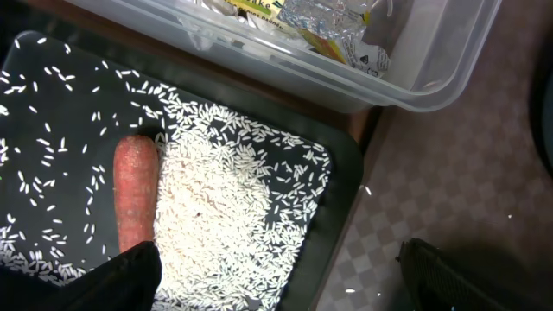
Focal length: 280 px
1. Determine whether the black tray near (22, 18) is within 0.5m of the end-effector fingertips. Answer in JSON.
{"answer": true}
